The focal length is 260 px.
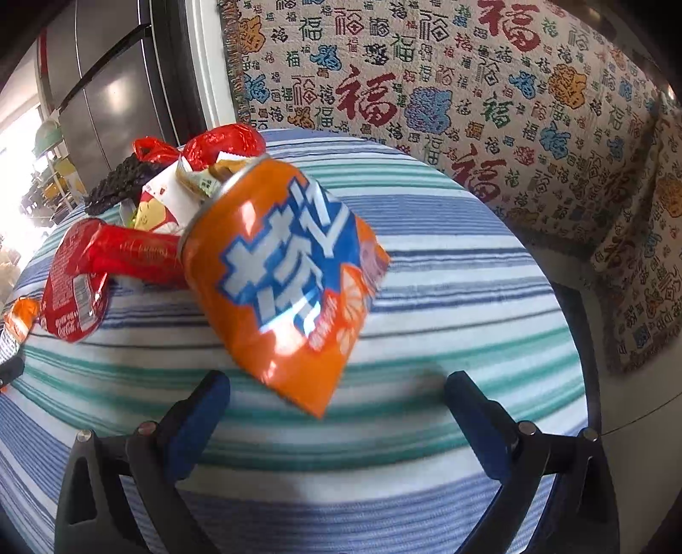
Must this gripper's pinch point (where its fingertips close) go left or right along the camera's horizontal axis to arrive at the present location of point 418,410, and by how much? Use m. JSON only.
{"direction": "right", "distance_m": 0.036}

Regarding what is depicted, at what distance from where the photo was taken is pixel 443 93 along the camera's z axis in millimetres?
337

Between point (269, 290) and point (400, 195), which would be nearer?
point (269, 290)

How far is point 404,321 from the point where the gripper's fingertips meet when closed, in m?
0.041

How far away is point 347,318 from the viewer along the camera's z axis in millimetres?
97

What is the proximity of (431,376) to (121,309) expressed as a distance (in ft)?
0.646

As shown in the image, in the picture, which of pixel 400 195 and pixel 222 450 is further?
pixel 400 195

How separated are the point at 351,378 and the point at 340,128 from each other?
0.505 meters

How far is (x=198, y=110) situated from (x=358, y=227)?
566mm

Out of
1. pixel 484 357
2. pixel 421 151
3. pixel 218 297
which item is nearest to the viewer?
pixel 218 297

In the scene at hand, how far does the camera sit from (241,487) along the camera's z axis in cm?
8.4

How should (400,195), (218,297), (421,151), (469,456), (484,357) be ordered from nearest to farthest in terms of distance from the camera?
(218,297) → (469,456) → (484,357) → (400,195) → (421,151)

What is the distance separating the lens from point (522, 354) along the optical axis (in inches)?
4.64

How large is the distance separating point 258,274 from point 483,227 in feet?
0.607

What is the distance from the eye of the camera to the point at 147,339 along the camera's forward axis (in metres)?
0.125

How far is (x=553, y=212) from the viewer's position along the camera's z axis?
0.422m

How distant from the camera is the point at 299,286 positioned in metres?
0.082

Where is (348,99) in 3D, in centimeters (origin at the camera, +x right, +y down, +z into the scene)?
(2.5, -37.2, 39.9)

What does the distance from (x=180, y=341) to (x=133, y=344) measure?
1.47 inches

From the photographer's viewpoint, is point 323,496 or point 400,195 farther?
point 400,195

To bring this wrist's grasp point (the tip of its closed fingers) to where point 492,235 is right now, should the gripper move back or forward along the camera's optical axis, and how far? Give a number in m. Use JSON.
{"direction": "forward", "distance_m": 0.048}

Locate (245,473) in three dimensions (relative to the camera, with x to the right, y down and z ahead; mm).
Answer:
(-38, 76, 88)

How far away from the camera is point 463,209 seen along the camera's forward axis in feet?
0.646

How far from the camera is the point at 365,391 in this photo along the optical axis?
0.112 m

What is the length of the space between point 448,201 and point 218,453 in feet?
0.786

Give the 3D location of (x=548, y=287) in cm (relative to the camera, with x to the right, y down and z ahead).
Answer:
(15.7, -0.5, 14.7)

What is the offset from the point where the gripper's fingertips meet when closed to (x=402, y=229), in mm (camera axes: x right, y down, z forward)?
(46, -82, 48)
